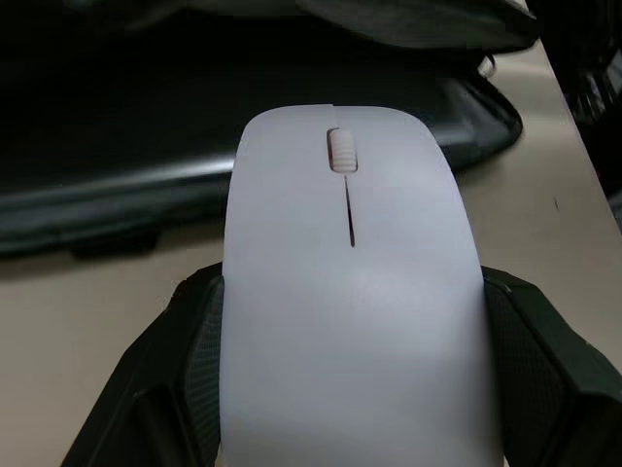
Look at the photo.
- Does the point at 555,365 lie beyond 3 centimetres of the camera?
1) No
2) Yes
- 2
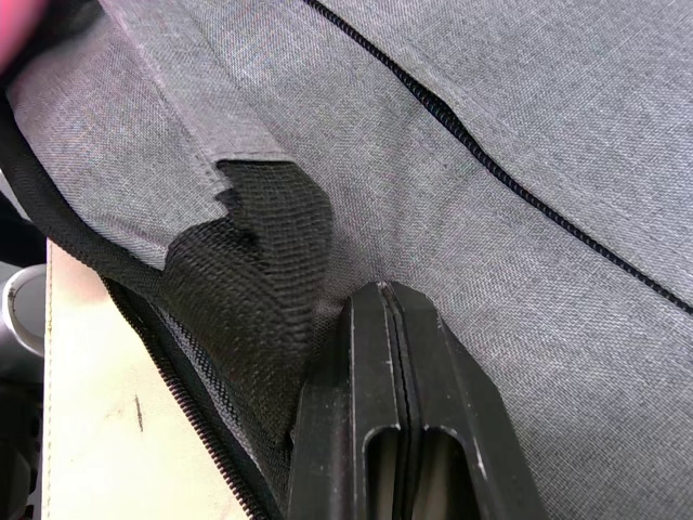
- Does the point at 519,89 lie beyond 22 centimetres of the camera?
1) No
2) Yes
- 1
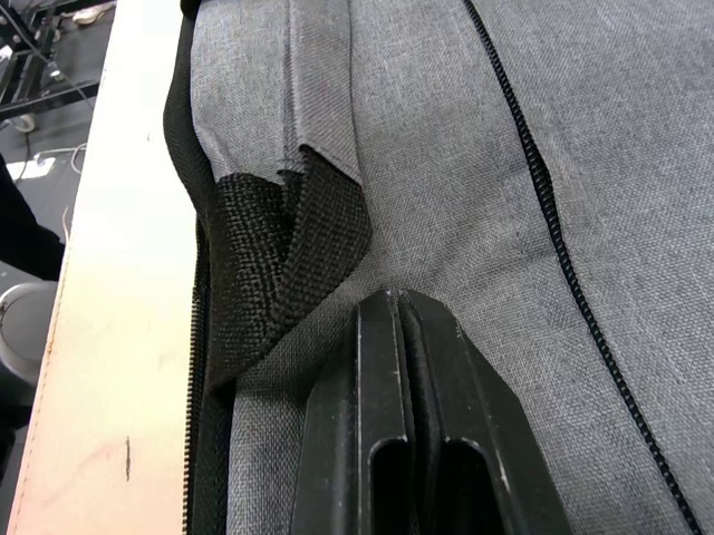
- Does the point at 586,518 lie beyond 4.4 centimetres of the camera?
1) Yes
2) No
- 1
